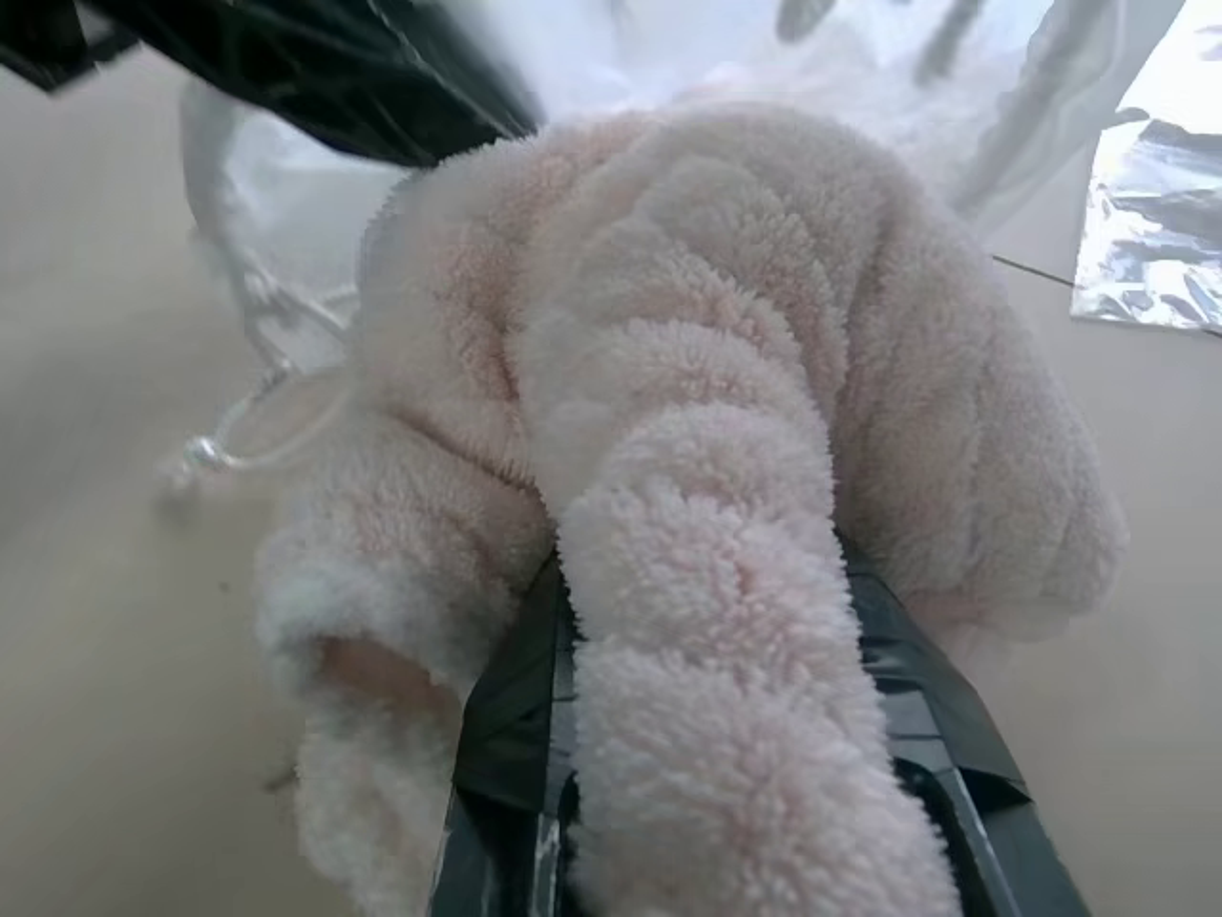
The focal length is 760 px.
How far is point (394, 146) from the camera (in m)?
0.102
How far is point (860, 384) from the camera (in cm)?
8.1
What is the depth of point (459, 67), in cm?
9.9
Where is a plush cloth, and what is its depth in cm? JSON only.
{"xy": [673, 342], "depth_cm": 6.7}
